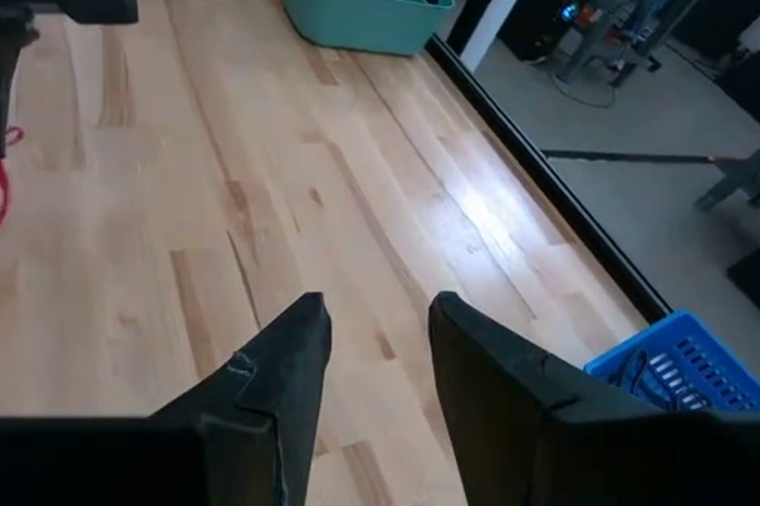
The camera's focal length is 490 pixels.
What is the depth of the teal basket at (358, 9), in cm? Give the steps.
True size ≈ 19.5 cm
Edges: (288, 12), (447, 12)
Apparent size = 447 − 288 = 159 px
Depth = focal length × true size / apparent size = 490 × 19.5 / 159 = 60.1 cm
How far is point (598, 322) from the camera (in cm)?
42.5
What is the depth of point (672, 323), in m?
0.369
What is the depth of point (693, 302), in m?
2.010
